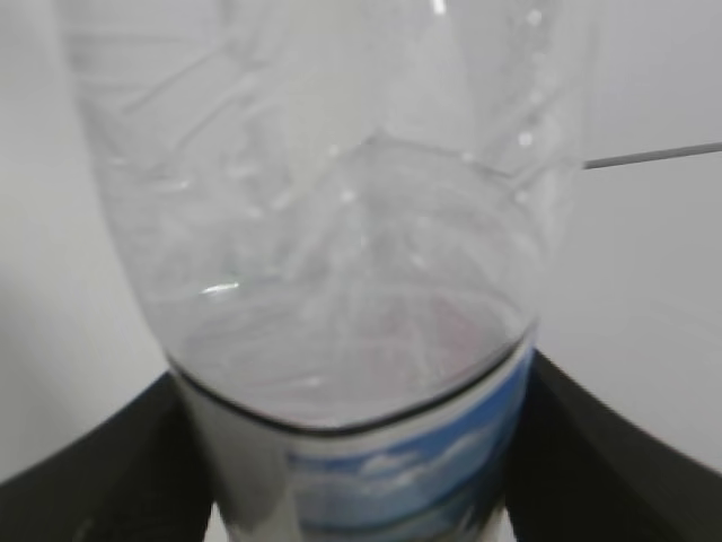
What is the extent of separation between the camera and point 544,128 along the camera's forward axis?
0.36 m

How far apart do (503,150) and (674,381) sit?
0.17m

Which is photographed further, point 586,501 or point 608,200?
point 608,200

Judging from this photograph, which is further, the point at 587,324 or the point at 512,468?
the point at 587,324

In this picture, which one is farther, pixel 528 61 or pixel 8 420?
pixel 528 61

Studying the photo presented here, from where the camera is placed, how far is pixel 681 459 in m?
0.07

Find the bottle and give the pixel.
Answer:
(340, 226)

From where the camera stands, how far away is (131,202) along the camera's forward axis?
31.7 cm

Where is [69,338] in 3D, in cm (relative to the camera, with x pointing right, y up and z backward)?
(-14.2, -4.2, -27.0)

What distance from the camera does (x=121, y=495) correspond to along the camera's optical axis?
0.07 metres

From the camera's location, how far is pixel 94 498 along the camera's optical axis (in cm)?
6.4

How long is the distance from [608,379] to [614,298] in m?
0.05

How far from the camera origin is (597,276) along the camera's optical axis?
0.32m

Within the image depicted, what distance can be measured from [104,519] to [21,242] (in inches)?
9.06

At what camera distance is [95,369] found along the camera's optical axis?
285mm

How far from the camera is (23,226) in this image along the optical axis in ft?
0.83

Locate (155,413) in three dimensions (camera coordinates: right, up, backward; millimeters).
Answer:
(-32, -25, -85)

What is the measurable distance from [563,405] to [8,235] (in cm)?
24.7
